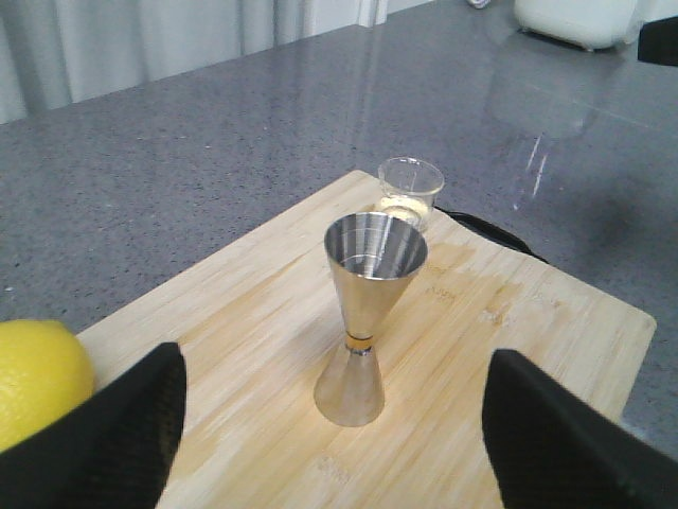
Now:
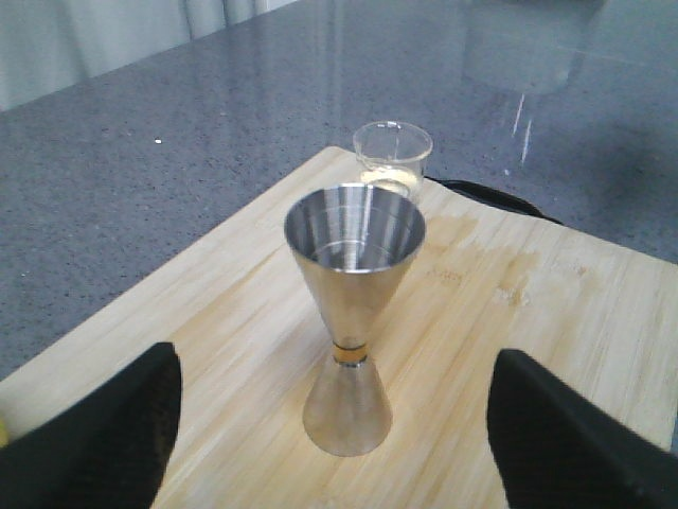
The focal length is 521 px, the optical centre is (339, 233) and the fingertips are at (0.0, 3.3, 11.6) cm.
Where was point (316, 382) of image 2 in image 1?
[327, 365]
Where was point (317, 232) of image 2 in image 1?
[346, 246]
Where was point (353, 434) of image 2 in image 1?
[353, 409]
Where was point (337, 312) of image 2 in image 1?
[354, 308]
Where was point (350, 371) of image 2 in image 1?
[357, 358]
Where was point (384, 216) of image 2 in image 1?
[397, 240]
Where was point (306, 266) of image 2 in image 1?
[337, 269]
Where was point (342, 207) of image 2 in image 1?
[367, 229]
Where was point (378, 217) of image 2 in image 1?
[393, 240]
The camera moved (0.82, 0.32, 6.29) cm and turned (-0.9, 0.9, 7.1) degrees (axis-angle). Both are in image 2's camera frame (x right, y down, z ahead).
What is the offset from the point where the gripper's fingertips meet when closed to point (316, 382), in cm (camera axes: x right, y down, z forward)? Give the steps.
Same point in image 1: (327, 365)
Lens distortion: small
With the camera's turn undone = (327, 365) rotated by (0.9, -0.9, -7.1) degrees = (335, 357)
Disparity in y = 357 − 382 = -25 px
Pixels from centre = 357 − 233 = 124 px
Depth = (focal length × move down − pixels from centre × move ahead) ÷ disparity = (521 × 0.32 − 124 × 6.29) ÷ (-25) = (166.72 − 779.96) ÷ (-25) = -613.24 ÷ (-25) = 24.5 cm
Right of the camera = (x − centre x) × depth ÷ focal length = (316 − 339) × 24.5 ÷ 521 = -1.1 cm
Down from the camera = (y − centre y) × depth ÷ focal length = (382 − 233) × 24.5 ÷ 521 = 7.0 cm
From the fingertips = (right, down, depth) − fingertips = (-1.1, 7.0, 24.5) − (0.0, 3.3, 11.6) = (-1.1, 3.7, 12.9) cm
If I closed now, would that point be between the fingertips? no
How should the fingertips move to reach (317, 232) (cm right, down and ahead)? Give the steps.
Same point in image 1: (346, 246)
Lens distortion: small
With the camera's turn undone = (346, 246) rotated by (0.9, -0.9, -7.1) degrees = (339, 237)
Disparity in x = 339 − 317 = 22 px
Pixels from centre = 339 − 339 = 0 px
Depth = (focal length × move right − pixels from centre × move ahead) ÷ disparity = (521 × 0.82 − 0 × 6.29) ÷ 22 = (427.22 − 0) ÷ 22 = 427.22 ÷ 22 = 19.4 cm
Right of the camera = (x − centre x) × depth ÷ focal length = (317 − 339) × 19.4 ÷ 521 = -0.8 cm
Down from the camera = (y − centre y) × depth ÷ focal length = (232 − 233) × 19.4 ÷ 521 = 0.0 cm
From the fingertips = (right, down, depth) − fingertips = (-0.8, 0.0, 19.4) − (0.0, 3.3, 11.6) = (-0.8, -3.3, 7.8) cm
If I closed now, would that point be between the fingertips? no
